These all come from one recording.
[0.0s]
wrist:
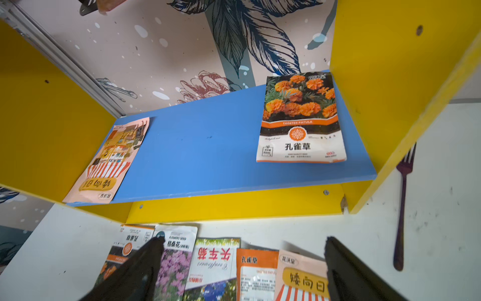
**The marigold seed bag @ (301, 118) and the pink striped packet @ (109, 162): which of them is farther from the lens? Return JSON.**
{"result": "pink striped packet"}

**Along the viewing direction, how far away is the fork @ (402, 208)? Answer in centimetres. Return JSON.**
{"result_cm": 28.2}

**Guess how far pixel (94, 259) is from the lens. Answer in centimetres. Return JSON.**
{"result_cm": 38.9}

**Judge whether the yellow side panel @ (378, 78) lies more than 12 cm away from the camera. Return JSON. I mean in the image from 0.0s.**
{"result": true}

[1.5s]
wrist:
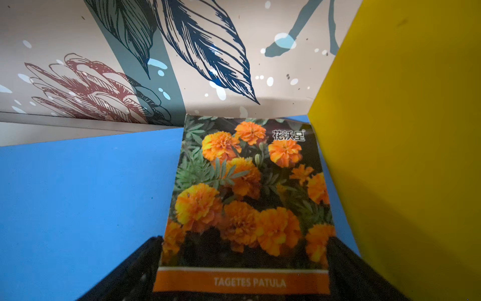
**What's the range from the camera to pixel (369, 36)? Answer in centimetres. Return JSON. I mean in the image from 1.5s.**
{"result_cm": 8.8}

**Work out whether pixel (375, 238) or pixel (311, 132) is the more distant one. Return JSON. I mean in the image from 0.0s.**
{"result": "pixel (375, 238)"}

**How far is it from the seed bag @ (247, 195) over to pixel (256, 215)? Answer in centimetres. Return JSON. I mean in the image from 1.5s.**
{"result_cm": 1.4}

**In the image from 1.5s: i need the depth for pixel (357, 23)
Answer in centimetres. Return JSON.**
{"result_cm": 9.5}

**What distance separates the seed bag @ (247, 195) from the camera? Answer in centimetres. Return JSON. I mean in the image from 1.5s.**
{"result_cm": 12.2}

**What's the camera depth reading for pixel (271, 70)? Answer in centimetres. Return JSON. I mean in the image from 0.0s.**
{"result_cm": 46.0}

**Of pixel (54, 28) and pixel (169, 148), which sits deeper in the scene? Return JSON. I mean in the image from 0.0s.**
{"result": "pixel (54, 28)"}

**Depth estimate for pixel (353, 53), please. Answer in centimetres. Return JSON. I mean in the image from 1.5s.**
{"result_cm": 10.0}

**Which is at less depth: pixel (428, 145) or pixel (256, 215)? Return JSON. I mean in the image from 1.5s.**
{"result": "pixel (428, 145)"}

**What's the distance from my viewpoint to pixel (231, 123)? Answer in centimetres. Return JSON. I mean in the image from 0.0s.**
{"result_cm": 29.5}

